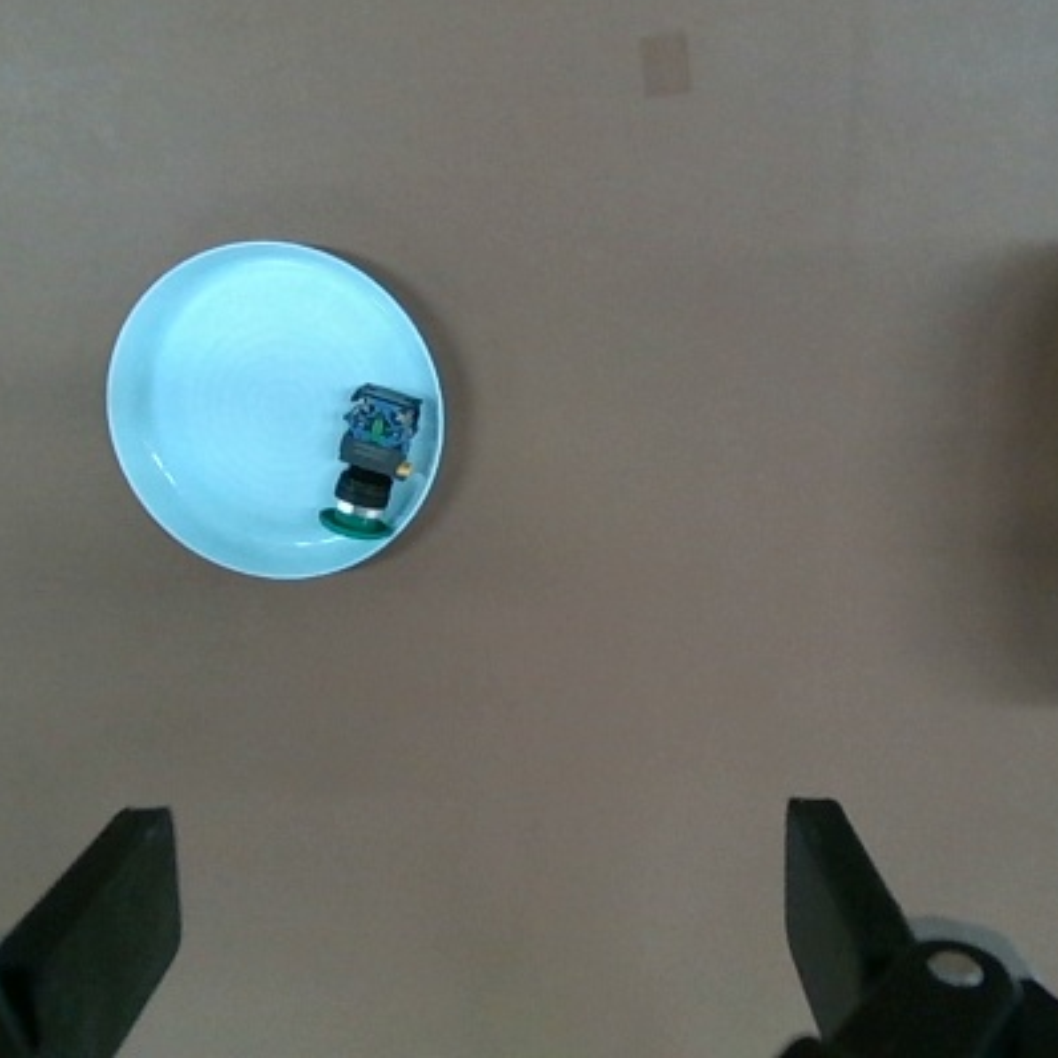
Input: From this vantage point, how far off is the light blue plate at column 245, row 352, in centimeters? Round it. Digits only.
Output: 56
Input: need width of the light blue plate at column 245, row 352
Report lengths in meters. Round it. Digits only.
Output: 0.18
